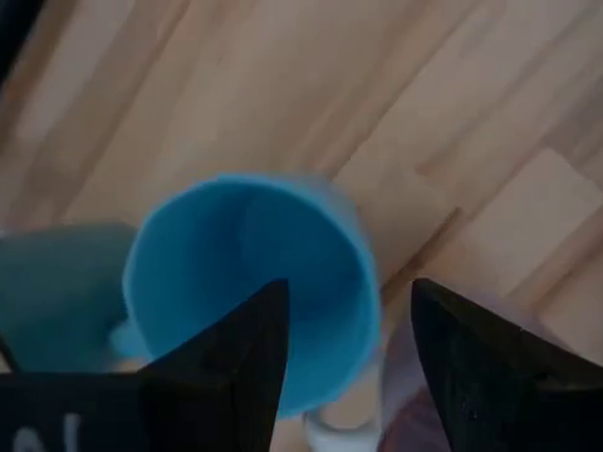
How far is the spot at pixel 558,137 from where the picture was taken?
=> 19.2 centimetres or so.
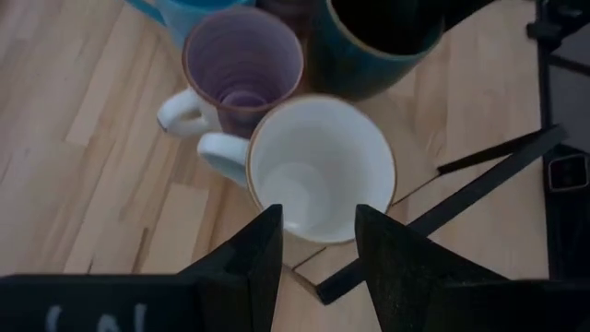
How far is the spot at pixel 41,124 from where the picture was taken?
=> 31.4 centimetres or so.
